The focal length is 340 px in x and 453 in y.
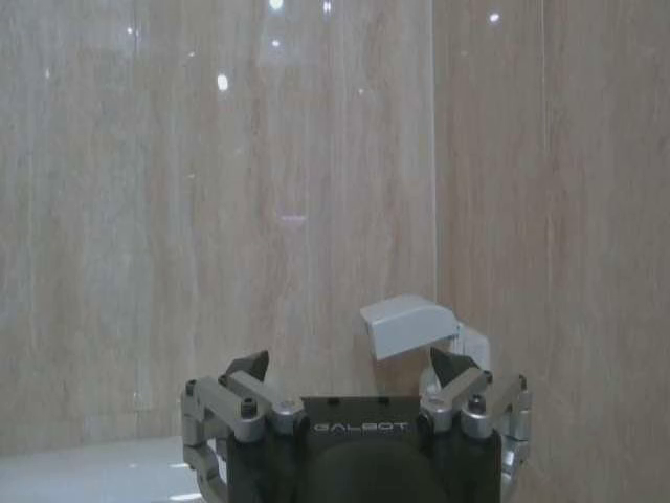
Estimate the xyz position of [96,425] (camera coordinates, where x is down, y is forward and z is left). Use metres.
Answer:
(0.166, 0.441, 0.317)

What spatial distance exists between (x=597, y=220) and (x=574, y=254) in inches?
1.33

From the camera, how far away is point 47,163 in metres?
0.47

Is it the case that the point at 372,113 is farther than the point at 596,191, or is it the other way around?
the point at 372,113

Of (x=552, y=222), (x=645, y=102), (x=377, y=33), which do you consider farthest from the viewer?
(x=377, y=33)

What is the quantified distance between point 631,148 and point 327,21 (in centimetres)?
40.8

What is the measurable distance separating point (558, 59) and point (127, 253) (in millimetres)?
550

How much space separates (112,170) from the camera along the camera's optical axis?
47.1 centimetres

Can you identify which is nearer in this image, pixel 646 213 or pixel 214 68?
pixel 646 213

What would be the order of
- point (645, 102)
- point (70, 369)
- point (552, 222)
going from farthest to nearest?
point (70, 369), point (552, 222), point (645, 102)

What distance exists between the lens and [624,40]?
28.2 centimetres

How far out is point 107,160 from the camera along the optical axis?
47.2cm

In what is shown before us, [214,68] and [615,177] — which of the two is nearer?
[615,177]

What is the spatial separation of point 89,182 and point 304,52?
0.33m

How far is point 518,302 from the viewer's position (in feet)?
1.31

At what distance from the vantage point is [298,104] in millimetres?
503

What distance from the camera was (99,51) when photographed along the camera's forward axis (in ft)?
1.58

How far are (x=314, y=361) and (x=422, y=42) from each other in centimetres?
40.1

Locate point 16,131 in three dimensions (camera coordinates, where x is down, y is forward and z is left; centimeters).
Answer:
(-12.9, 46.4, 44.3)

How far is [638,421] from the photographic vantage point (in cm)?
28.3

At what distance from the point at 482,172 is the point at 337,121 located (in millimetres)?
214

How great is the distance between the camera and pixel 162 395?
1.480 ft

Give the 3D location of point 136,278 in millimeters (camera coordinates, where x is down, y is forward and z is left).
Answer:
(22, 461, 276)
